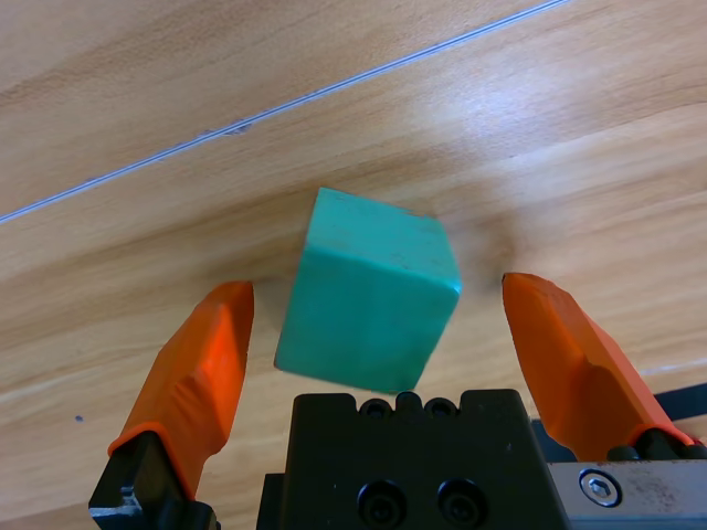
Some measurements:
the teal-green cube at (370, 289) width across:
3.9 cm.
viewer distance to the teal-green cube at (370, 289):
10.5 cm.
